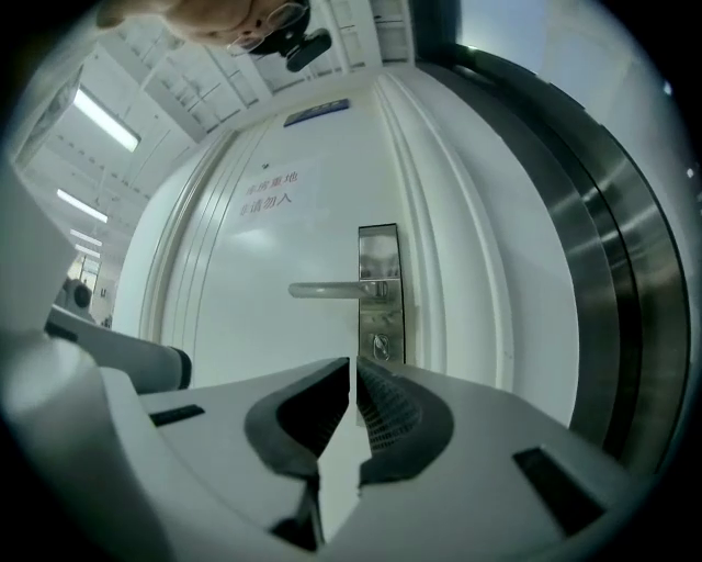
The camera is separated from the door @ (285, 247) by 33.2 centimetres.
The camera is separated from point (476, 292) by 18.3 centimetres.
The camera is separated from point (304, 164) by 40.8 centimetres.
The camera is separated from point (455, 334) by 18.3 centimetres.
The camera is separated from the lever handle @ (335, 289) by 21.2 centimetres.
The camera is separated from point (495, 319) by 16.4 centimetres.
